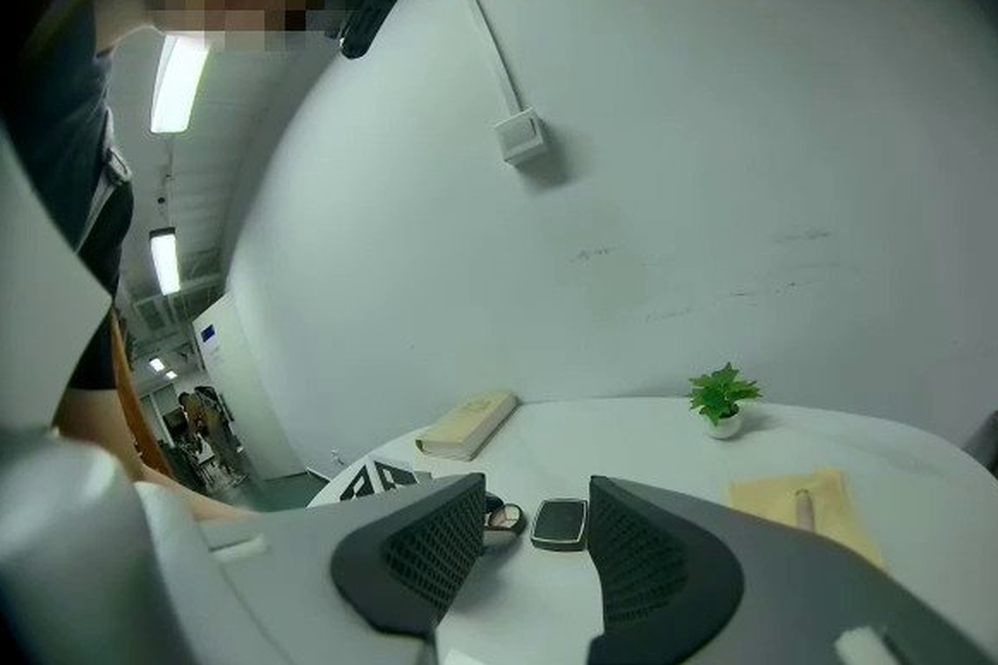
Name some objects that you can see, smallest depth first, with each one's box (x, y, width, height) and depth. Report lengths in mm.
- black and white card: [340, 462, 40, 38], 198 mm
- black and white card: [371, 457, 48, 34], 218 mm
- black rectangular device: [531, 498, 56, 54], 280 mm
- green potted plant: [687, 363, 74, 77], 333 mm
- white wall socket box: [495, 108, 53, 57], 405 mm
- beige book: [416, 392, 101, 69], 506 mm

